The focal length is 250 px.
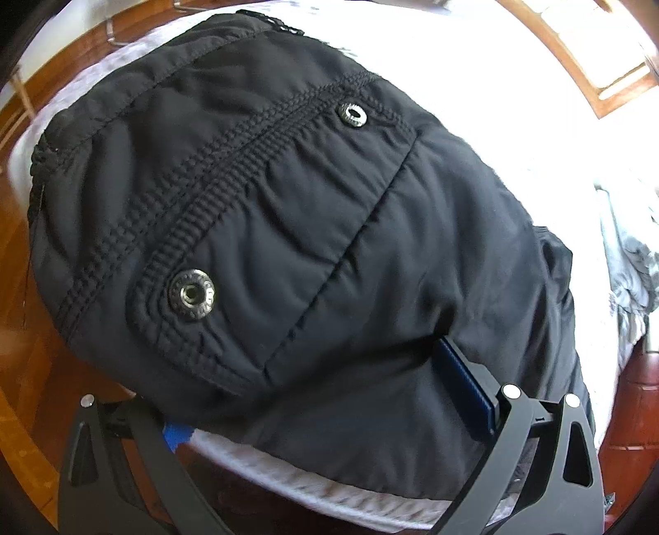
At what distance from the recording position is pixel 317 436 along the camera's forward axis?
0.264 ft

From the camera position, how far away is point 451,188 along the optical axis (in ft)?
0.345

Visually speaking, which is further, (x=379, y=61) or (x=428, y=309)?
(x=379, y=61)

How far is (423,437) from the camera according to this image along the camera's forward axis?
0.090 metres

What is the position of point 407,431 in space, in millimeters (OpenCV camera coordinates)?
(33, 69, 88)

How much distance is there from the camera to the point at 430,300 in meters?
0.094

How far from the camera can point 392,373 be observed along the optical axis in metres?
0.091

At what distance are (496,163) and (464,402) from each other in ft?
0.929

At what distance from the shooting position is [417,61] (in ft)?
0.813

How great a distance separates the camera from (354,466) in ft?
0.280

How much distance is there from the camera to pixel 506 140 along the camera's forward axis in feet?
0.962

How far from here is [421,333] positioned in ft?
0.305

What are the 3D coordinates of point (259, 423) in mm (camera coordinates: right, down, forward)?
(-25, 54, 75)

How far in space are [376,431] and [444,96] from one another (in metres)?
0.338

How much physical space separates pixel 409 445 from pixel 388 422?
2.0cm

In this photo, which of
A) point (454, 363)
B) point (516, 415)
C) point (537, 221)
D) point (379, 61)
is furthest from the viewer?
point (537, 221)

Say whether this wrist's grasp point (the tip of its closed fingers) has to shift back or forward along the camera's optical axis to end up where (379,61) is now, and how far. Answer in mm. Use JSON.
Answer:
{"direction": "forward", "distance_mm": 72}

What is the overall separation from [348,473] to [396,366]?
56 millimetres

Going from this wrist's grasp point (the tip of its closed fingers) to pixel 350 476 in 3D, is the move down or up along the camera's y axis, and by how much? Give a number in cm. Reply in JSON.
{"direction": "down", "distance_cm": 5.9}

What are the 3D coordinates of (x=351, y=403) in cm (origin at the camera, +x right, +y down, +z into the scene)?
(0.8, 5.0, 8.6)

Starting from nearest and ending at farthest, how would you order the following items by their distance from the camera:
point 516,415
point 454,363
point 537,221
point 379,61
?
point 516,415
point 454,363
point 379,61
point 537,221

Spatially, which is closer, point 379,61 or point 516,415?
point 516,415

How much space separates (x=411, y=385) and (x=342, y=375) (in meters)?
0.030

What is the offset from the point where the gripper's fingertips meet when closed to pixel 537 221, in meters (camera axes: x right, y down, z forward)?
(0.285, -0.103, 0.126)

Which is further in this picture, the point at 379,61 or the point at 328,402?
the point at 379,61

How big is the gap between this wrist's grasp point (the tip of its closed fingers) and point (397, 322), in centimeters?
5.1
